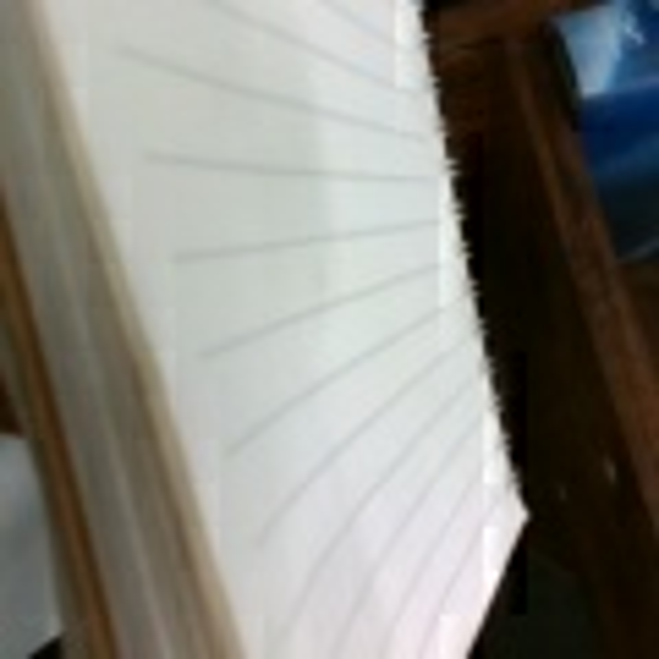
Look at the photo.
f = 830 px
Q: Hey, which is nearer the camera, the point at (447, 491) or the point at (299, 425)?
A: Between the point at (447, 491) and the point at (299, 425), the one more in the foreground is the point at (299, 425).
Q: Find the depth of the point at (74, 436).
A: In this image, the depth of the point at (74, 436) is roughly 6 cm.
Q: Can you tell how far the point at (299, 590) is from the camera?
A: The depth at the point at (299, 590) is 8 cm.
Q: From where this photo was taken, how far away is the point at (211, 392)?
A: The distance from the camera to the point at (211, 392) comes out to 7 cm.
